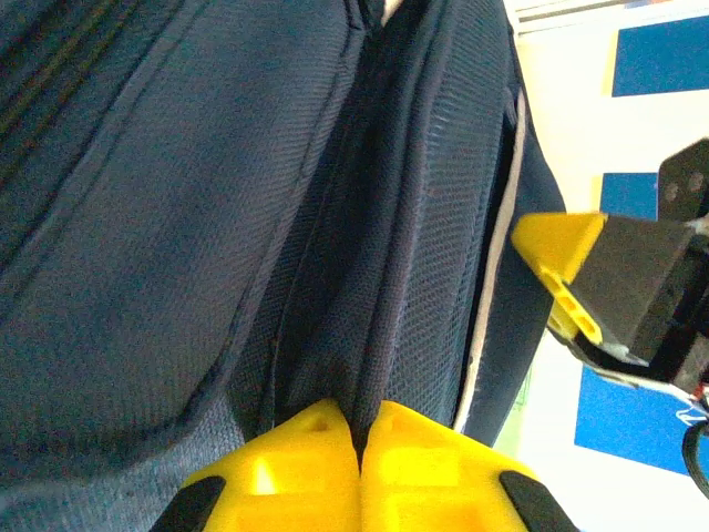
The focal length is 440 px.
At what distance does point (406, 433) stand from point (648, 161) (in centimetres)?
69.3

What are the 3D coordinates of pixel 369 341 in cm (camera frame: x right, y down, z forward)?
(0.3, 1.5, 8.8)

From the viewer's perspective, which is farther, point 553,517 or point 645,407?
point 645,407

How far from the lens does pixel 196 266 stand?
0.087 metres

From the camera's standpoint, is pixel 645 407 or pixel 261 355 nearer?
pixel 261 355

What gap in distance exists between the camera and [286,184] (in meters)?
0.103

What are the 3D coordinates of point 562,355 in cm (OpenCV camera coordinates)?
(32.1, 13.9, 67.1)

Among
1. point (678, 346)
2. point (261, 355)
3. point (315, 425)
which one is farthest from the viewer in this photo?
point (678, 346)

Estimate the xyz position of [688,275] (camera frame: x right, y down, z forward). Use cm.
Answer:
(13.8, 0.4, 17.9)

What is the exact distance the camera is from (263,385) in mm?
108

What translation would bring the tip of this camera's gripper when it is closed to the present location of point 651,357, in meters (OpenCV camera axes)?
(0.121, 0.003, 0.084)

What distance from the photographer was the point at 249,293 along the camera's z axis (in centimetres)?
9.7

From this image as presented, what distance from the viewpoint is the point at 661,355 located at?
0.179m

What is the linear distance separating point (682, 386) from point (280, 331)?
0.162 m

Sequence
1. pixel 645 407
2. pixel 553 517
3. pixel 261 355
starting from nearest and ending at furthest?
pixel 553 517, pixel 261 355, pixel 645 407

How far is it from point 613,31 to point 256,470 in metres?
0.778

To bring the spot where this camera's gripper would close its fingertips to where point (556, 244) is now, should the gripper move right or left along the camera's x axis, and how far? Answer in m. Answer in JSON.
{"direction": "right", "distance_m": 0.085}

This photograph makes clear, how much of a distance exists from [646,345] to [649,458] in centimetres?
58.7

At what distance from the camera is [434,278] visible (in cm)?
11.2

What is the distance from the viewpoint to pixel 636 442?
62.3 cm

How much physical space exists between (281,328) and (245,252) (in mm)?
24

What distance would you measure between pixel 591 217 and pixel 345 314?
0.139m

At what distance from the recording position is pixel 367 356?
0.087 m

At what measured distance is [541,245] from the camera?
0.626 ft

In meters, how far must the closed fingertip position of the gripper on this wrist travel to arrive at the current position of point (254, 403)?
0.030

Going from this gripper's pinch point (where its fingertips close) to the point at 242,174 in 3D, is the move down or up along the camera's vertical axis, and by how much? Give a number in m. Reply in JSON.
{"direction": "up", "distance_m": 0.055}

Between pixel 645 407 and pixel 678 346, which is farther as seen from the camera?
pixel 645 407
